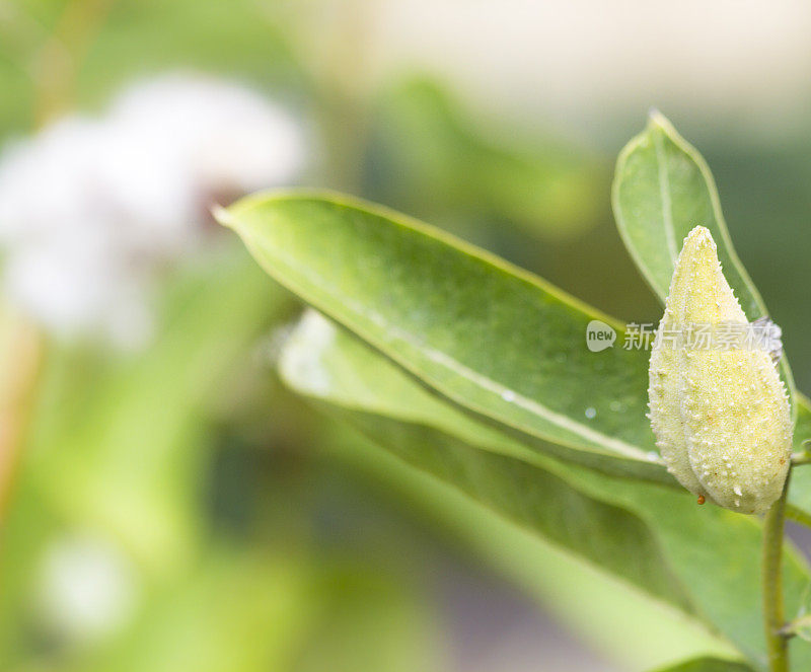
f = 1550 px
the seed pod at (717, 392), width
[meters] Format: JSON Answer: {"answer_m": 0.031}
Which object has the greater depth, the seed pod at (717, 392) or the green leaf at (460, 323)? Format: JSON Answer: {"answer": "green leaf"}
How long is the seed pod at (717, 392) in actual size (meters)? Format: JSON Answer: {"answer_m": 0.064}
